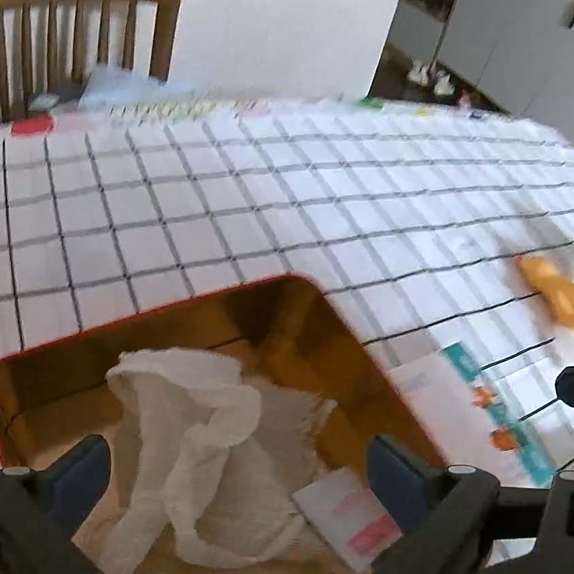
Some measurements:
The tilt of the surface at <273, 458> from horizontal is 35°.
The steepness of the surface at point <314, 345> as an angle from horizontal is 86°.
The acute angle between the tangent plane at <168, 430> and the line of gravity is 50°.
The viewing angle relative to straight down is 44°.
